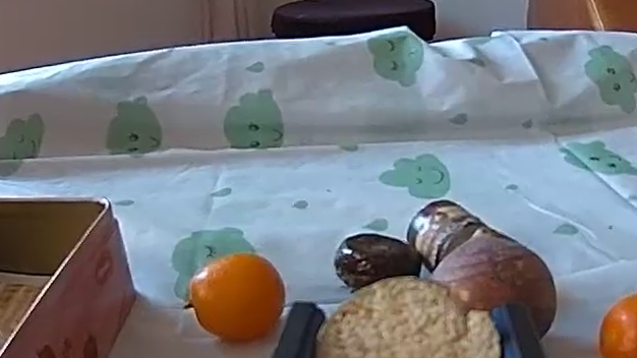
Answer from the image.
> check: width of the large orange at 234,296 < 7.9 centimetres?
yes
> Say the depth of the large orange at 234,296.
Seen from the camera, the large orange at 234,296 lies at a depth of 23.6 centimetres.
